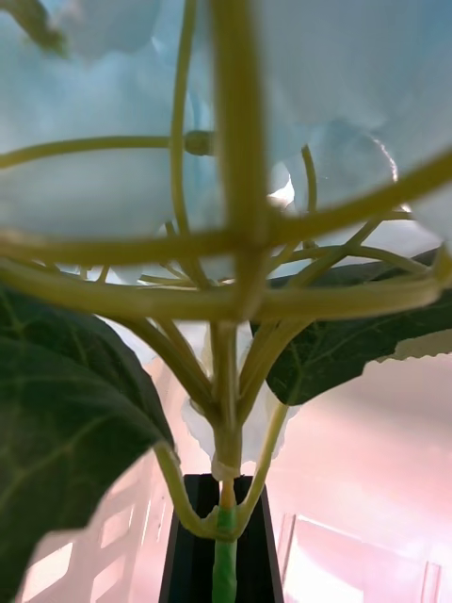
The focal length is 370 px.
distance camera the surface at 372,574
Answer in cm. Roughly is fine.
Roughly 16 cm from the viewpoint.
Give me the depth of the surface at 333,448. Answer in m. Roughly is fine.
Depth: 0.17 m.
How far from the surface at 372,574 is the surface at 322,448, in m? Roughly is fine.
Around 0.06 m.
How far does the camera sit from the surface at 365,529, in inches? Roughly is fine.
Around 7 in.
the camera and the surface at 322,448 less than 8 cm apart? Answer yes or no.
no
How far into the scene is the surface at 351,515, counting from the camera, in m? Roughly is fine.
Depth: 0.17 m.
